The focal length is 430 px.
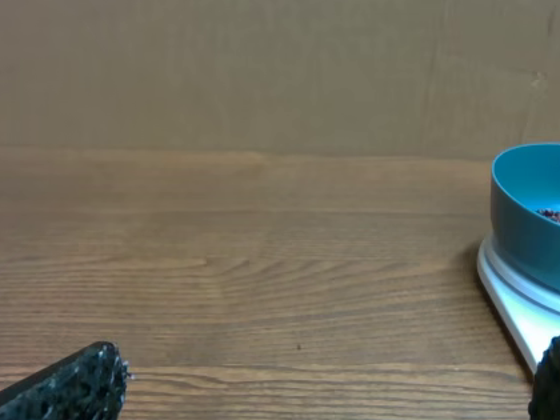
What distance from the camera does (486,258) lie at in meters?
0.35

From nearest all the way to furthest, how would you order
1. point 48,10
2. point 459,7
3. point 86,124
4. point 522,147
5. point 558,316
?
point 558,316 → point 522,147 → point 459,7 → point 48,10 → point 86,124

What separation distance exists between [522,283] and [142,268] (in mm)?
317

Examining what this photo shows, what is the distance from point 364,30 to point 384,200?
8.60 inches

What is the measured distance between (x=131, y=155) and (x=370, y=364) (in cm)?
45.3

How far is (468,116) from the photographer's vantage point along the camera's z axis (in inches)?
22.62

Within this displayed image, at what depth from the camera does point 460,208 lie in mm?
474

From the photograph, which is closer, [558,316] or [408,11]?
[558,316]

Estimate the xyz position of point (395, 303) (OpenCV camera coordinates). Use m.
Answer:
(0.095, 0.076, 0.345)

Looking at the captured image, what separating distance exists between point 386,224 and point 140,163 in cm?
33.5

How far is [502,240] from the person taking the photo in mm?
314

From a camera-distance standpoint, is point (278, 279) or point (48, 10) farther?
point (48, 10)

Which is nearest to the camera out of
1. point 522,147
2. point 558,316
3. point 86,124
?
point 558,316

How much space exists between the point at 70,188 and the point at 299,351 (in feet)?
1.20

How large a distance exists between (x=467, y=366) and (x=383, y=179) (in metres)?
0.30

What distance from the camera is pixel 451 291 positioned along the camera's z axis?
1.164 ft

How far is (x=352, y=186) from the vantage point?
52.7 centimetres

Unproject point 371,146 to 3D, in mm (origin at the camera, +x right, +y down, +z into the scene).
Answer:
(131, -91, 606)

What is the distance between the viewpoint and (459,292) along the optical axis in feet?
1.16

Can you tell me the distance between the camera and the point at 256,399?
0.28 metres

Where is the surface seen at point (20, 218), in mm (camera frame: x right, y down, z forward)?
(-264, 9, 481)

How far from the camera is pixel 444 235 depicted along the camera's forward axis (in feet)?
1.40
